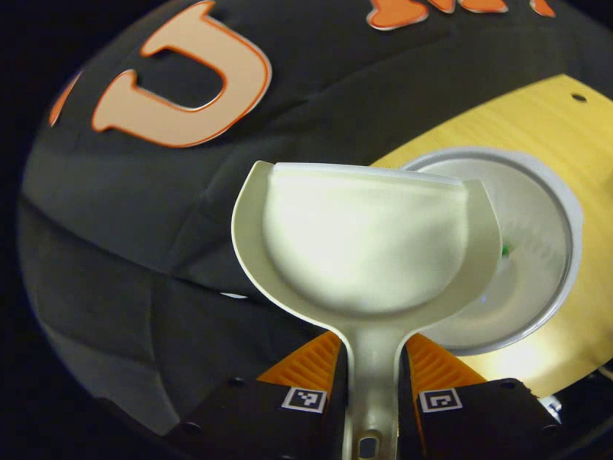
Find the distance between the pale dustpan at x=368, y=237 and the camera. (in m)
0.153m
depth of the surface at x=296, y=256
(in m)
0.159m
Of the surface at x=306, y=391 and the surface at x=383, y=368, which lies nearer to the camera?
The surface at x=306, y=391
